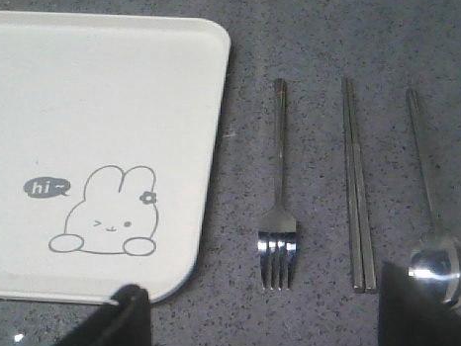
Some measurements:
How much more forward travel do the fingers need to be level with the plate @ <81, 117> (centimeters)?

Roughly 27.3 centimeters.

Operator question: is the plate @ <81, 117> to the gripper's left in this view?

yes

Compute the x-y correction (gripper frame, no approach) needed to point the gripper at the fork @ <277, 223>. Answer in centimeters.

Move 0.8 centimeters right and 6.6 centimeters down.

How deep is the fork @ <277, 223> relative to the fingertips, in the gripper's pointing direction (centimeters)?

18.9 centimeters or so.

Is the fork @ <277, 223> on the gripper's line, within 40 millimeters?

no

